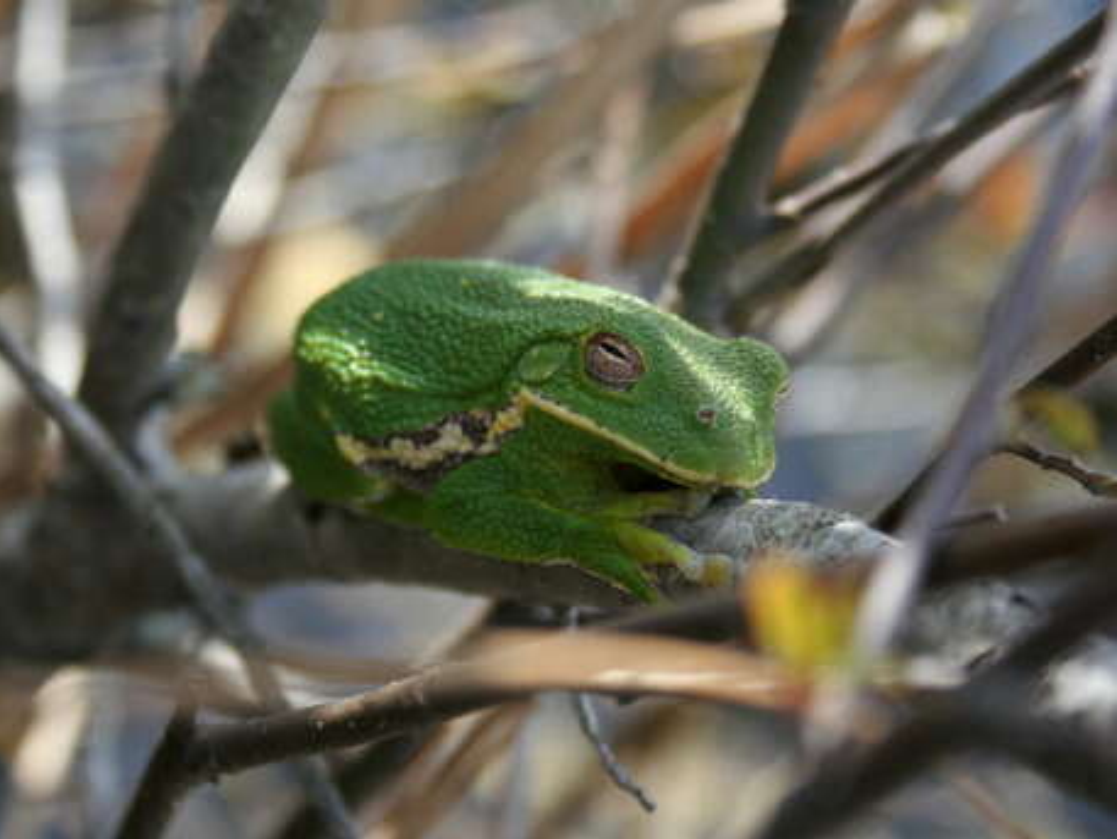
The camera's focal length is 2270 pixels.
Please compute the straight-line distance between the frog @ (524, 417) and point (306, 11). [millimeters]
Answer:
37 mm.
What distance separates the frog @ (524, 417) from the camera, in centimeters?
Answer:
18.0 cm.
